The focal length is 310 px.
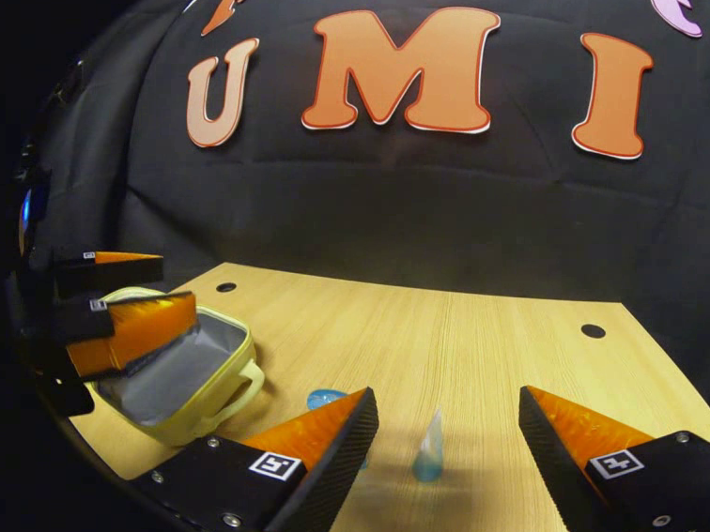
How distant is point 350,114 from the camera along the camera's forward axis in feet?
1.692

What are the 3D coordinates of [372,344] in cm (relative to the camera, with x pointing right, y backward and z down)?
(2.4, -50.5, 15.2)

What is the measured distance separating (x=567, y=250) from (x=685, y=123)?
423mm

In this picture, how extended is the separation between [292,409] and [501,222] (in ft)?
1.672

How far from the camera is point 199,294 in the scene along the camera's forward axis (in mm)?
712

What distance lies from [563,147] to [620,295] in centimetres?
40.8

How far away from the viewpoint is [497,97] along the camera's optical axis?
0.401 meters

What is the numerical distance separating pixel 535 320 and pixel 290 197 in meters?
0.597

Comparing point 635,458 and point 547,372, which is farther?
point 547,372

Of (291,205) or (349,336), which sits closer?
(349,336)

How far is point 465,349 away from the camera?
0.460 m

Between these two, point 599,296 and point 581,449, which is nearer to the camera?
point 581,449

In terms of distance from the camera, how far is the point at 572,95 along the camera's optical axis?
341mm

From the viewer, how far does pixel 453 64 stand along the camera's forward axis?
0.397 meters

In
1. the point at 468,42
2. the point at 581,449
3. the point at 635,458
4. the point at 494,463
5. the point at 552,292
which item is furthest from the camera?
the point at 552,292

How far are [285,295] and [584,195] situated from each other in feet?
2.195

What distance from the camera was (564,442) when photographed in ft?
0.236

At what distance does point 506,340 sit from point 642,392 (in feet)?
0.876

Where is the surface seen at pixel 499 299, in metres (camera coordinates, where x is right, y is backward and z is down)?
(0.305, -0.595, 0.085)

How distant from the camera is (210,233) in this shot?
82.4 cm

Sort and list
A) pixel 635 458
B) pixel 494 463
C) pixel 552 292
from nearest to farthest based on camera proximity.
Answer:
pixel 635 458
pixel 494 463
pixel 552 292

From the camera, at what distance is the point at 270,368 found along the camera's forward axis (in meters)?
0.462

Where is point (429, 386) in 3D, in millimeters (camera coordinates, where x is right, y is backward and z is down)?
(97, -398, 198)
